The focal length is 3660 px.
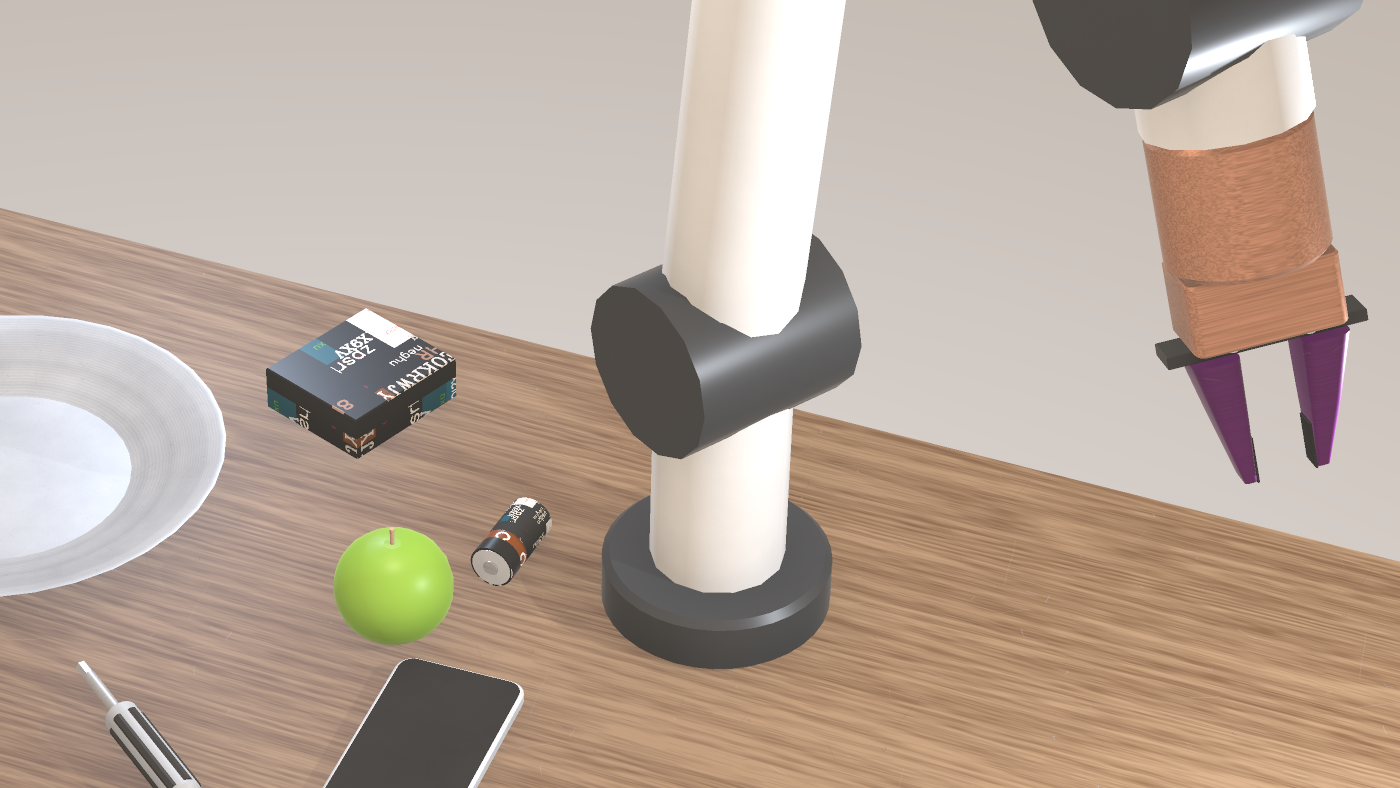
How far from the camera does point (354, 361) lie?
214.7cm

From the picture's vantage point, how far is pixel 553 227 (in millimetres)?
3796

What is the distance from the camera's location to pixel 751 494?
1945 mm

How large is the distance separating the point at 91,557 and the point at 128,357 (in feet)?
0.588

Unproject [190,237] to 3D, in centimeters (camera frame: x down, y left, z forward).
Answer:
(-16.1, 52.4, 376.3)

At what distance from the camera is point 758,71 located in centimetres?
176.0

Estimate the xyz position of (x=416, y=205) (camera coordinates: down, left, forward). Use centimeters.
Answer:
(-19.7, 29.6, 382.1)

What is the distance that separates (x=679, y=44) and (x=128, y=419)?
6.626 ft

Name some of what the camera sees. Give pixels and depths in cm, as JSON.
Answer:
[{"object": "screwdriver", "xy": [140, 739], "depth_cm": 190.0}, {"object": "battery", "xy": [511, 541], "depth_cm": 202.7}]

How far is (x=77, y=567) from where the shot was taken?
2.010 m

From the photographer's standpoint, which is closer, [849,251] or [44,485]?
[44,485]

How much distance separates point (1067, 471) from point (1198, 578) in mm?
1442

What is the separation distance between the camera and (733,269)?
6.048ft

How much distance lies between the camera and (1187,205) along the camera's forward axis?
1519 millimetres

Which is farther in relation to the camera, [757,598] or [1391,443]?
[1391,443]

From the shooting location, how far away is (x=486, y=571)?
2028mm

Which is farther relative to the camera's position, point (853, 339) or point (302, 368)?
point (302, 368)

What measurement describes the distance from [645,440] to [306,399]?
28.6 cm
